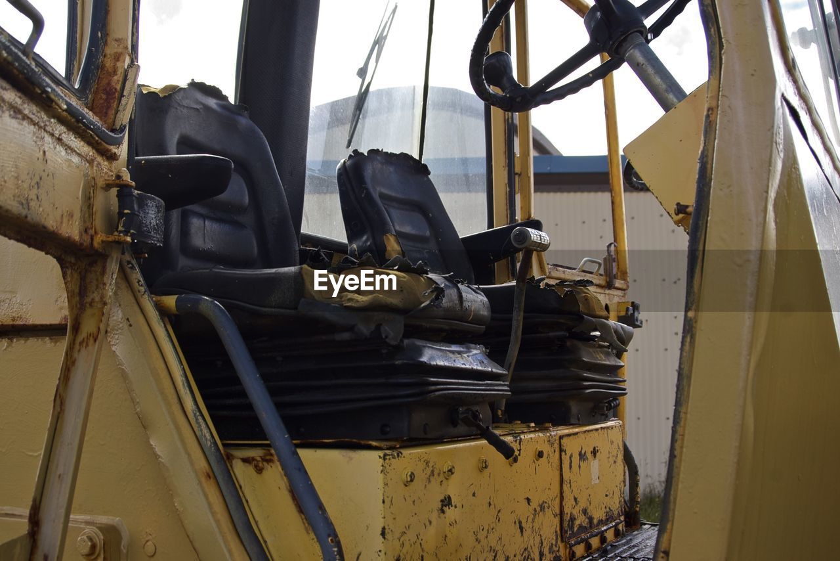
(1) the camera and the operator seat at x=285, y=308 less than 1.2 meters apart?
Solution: No
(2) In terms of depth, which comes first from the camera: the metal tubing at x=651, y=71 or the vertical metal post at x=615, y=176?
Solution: The nearer one is the metal tubing.
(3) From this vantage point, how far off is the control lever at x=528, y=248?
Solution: It's about 301.0 centimeters away.
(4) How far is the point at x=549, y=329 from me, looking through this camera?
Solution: The camera is 336.3 centimeters from the point at x=549, y=329.
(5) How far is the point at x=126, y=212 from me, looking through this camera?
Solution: It's roughly 236.4 centimeters from the lens.
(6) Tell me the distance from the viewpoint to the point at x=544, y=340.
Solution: It's 336.4 centimeters away.
